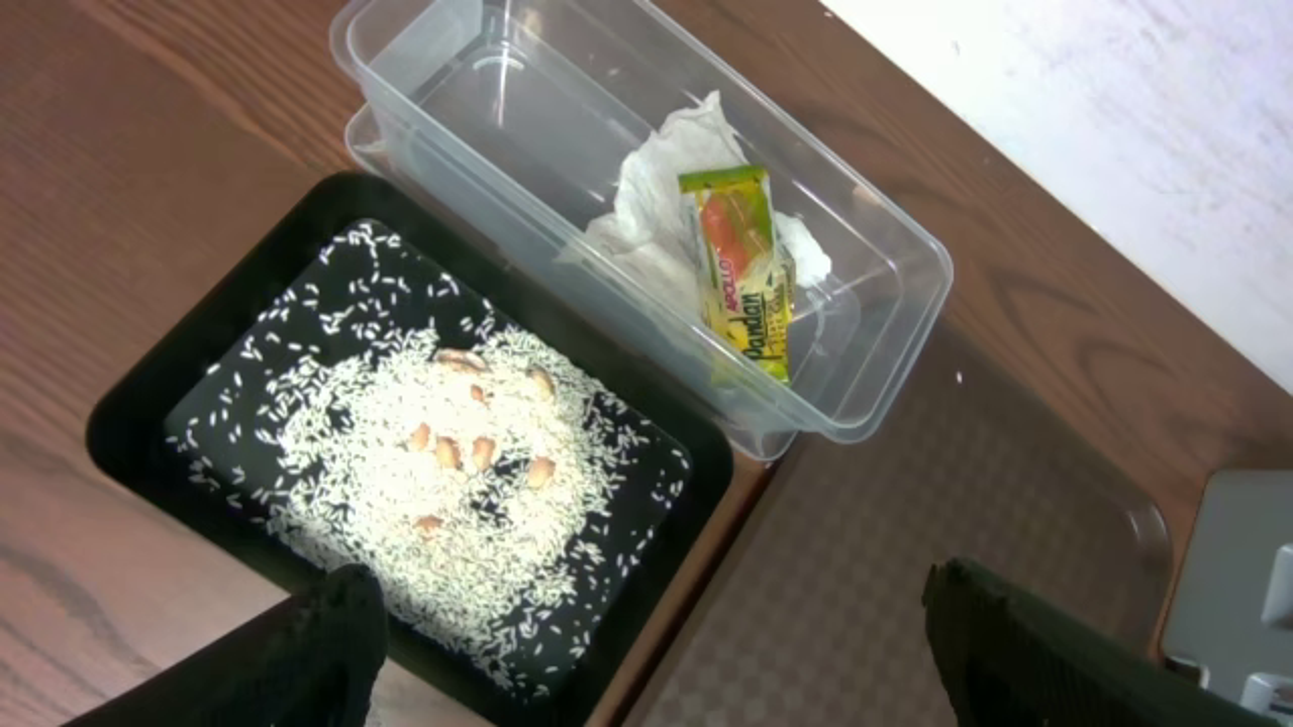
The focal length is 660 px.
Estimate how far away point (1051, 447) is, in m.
0.49
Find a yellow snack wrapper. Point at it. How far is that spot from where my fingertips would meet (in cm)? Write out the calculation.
Where the fingertips would meet: pixel (645, 597), depth ≈ 9.5 cm
Yellow snack wrapper: pixel (748, 265), depth ≈ 39.6 cm
Ahead = object depth - fingertip depth = 39.6 - 9.5 = 30.1 cm
Right of the fingertips ≈ 5.9 cm
Down from the fingertips ≈ -9.4 cm
Distance = sqrt(ahead^2 + right^2 + down^2) = sqrt(30.1^2 + 5.9^2 + (-9.4)^2) = 32.1 cm
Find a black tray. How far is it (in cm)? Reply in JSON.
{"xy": [168, 390], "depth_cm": 32.9}
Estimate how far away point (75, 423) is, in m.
0.32
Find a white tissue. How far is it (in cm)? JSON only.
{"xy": [639, 235], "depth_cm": 40.4}
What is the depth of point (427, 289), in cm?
38.1
